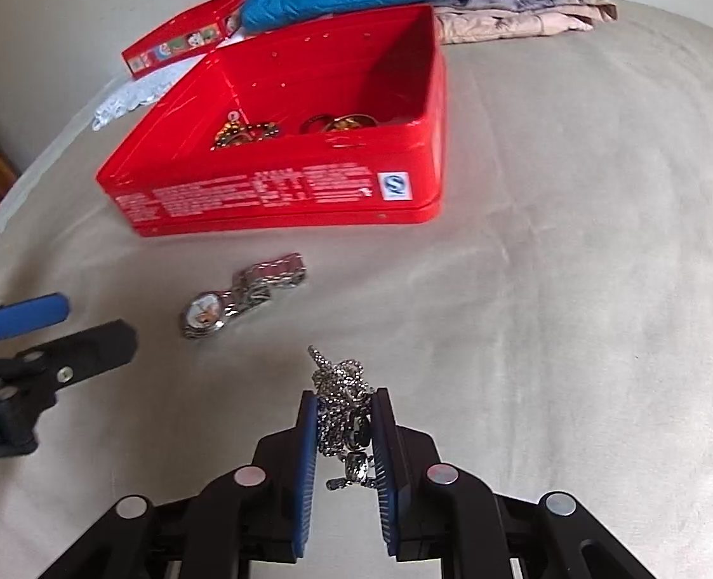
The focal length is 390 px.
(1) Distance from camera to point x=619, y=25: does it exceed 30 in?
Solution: no
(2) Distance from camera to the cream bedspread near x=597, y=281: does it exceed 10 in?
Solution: no
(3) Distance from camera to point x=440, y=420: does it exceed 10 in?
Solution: no
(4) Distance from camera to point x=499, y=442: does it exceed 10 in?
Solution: no
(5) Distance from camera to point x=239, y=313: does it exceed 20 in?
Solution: no
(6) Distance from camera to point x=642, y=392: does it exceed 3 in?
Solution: yes
